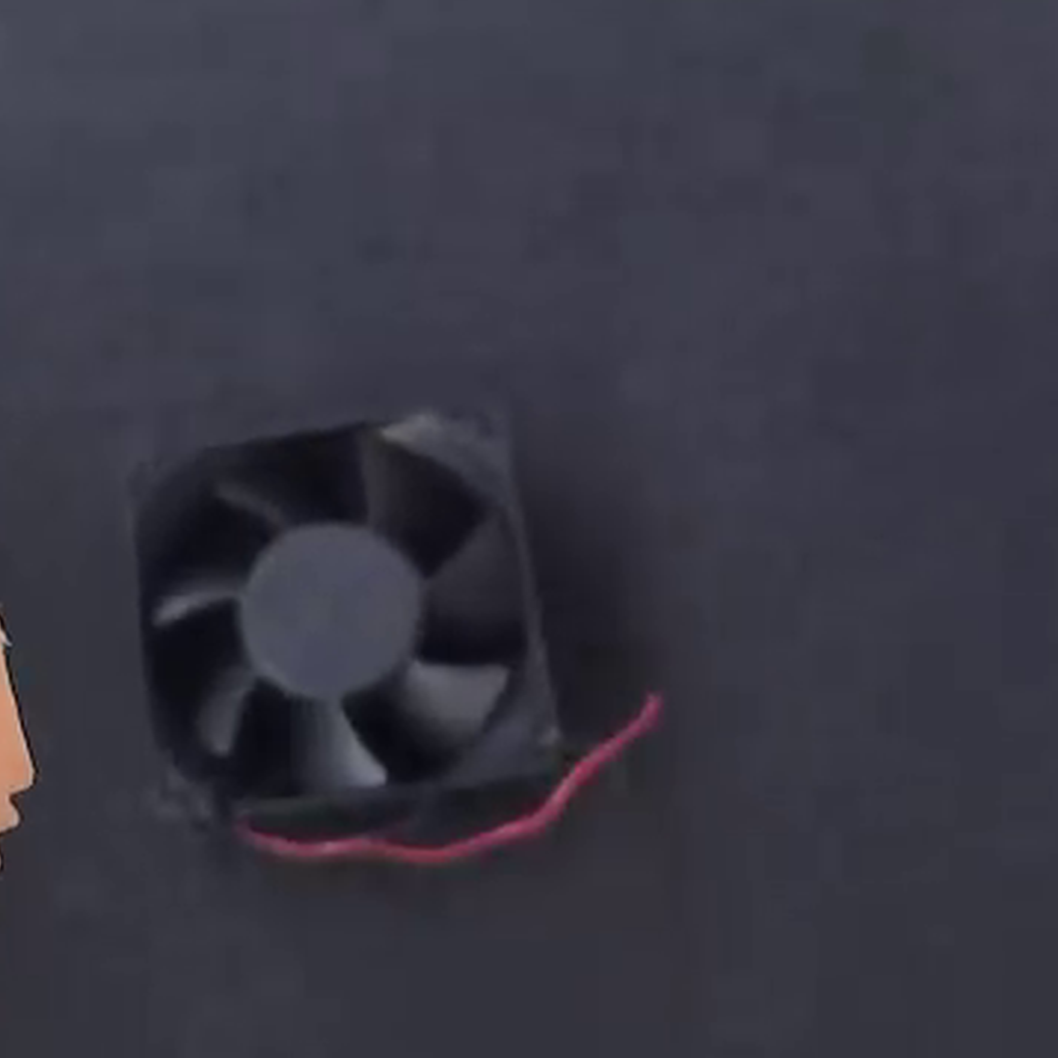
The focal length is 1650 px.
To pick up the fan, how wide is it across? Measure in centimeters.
9.0

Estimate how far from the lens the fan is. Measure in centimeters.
36.1

